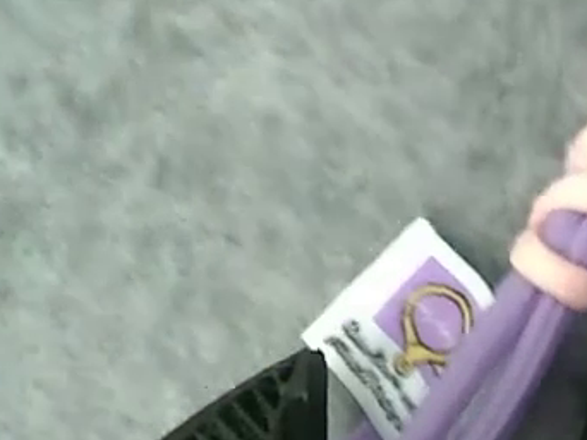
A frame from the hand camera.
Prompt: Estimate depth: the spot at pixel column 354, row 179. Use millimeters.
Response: I'd say 132 mm.

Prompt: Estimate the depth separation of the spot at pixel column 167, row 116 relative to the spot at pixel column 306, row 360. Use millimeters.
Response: About 22 mm.

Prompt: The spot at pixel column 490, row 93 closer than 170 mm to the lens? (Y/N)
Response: Y

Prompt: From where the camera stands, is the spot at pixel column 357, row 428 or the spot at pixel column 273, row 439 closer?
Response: That would be the spot at pixel column 273, row 439.

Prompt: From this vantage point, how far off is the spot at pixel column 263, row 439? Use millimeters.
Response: Its depth is about 104 mm.

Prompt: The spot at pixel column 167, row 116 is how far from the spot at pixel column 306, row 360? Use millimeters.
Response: Best guess: 52 mm.

